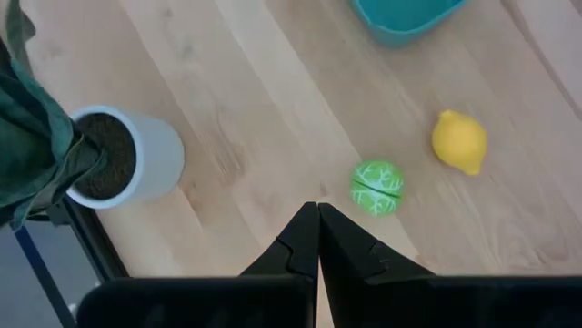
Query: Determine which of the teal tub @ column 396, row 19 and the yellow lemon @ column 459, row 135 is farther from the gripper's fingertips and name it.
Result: teal tub
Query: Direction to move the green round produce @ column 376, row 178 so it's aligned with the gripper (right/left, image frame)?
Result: left
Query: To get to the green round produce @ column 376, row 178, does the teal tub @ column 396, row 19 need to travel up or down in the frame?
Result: down
